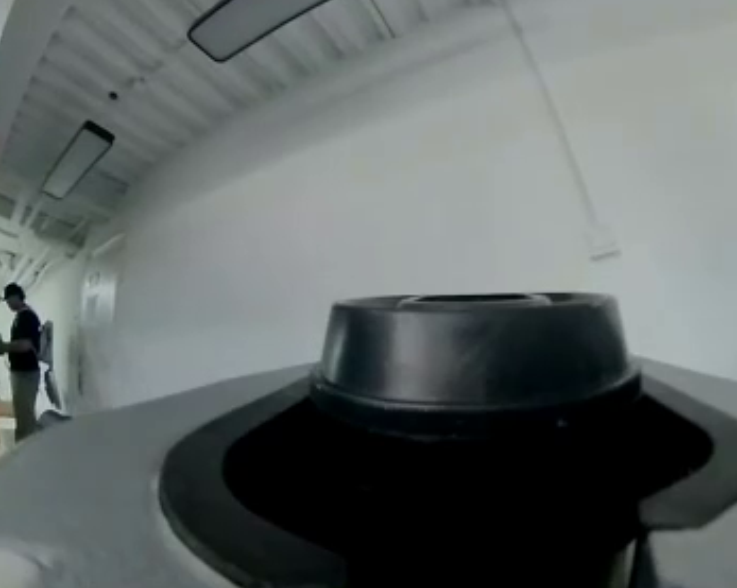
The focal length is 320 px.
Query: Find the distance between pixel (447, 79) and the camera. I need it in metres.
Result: It's roughly 1.1 metres from the lens.
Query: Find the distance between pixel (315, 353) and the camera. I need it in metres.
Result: It's roughly 1.2 metres from the lens.
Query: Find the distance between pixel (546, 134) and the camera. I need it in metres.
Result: It's roughly 0.8 metres from the lens.
